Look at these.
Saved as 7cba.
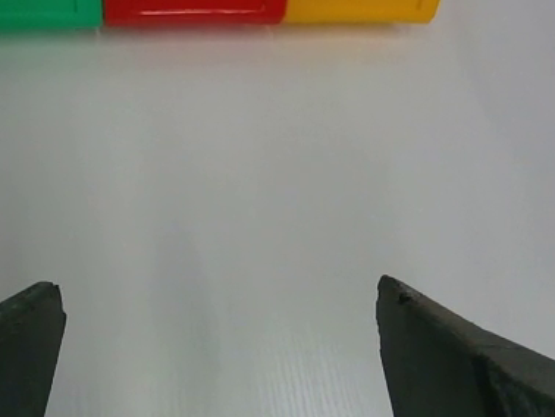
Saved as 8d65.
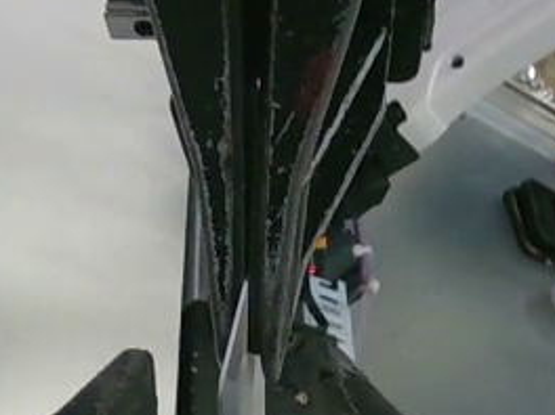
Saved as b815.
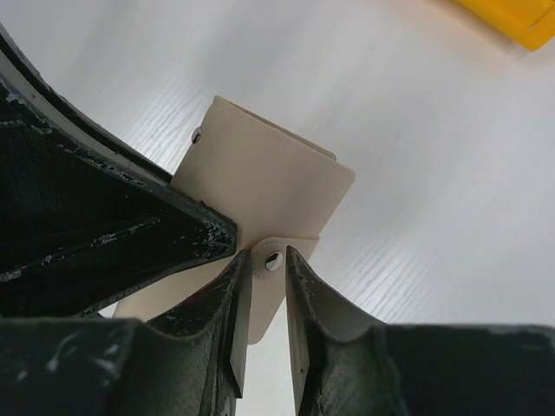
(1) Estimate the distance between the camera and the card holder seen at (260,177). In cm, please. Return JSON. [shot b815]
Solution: {"answer_cm": 13.6}
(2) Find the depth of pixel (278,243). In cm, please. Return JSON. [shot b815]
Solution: {"answer_cm": 15.3}
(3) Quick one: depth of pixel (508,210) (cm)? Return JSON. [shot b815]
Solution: {"answer_cm": 27.0}
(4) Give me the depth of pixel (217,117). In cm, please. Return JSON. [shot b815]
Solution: {"answer_cm": 12.3}
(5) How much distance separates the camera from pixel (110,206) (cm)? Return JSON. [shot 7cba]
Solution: {"answer_cm": 33.7}
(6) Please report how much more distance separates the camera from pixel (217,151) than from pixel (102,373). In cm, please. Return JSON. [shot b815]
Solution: {"answer_cm": 9.7}
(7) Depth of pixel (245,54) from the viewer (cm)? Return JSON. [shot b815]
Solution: {"answer_cm": 28.6}
